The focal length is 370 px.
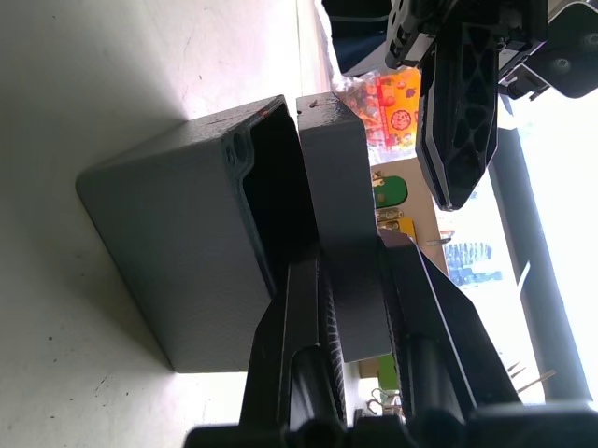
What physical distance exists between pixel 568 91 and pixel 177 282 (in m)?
0.192

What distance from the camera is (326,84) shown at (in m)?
0.611

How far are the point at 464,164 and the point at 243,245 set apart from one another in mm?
93

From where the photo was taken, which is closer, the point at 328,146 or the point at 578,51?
the point at 328,146

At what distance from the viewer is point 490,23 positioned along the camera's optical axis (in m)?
0.139

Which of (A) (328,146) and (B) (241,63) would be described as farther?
(B) (241,63)

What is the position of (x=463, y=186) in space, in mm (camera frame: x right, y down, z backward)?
(64, -14, -141)

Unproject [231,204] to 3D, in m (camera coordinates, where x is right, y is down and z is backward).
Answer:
(-0.016, -0.004, -0.089)

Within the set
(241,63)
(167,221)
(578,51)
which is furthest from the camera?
(241,63)

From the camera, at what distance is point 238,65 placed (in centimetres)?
22.4

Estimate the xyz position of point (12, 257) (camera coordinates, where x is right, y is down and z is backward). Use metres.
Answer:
(-0.058, 0.007, -0.073)

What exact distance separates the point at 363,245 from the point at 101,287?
6.9cm

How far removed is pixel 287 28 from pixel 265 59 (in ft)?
0.409

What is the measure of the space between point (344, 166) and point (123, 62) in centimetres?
8.3

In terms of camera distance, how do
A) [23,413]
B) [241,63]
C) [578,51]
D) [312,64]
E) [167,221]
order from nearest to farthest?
[23,413], [167,221], [578,51], [241,63], [312,64]

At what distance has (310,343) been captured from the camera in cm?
6.4

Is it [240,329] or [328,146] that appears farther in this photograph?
[240,329]

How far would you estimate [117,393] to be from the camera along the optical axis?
97mm

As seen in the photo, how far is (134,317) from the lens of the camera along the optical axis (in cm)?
10.5

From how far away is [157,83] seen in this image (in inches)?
5.24

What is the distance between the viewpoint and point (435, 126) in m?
0.137

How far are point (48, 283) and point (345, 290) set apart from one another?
7.0 centimetres

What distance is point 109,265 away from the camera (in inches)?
3.88
